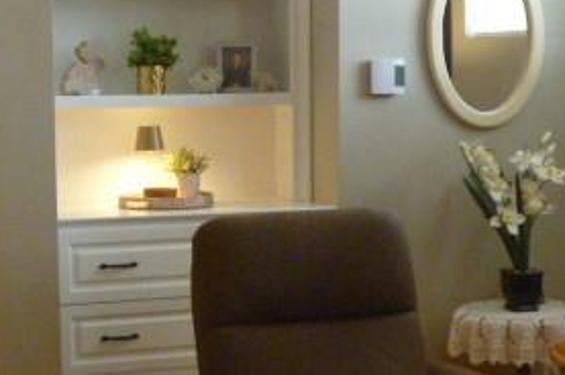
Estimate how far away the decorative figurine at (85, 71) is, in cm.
473.7
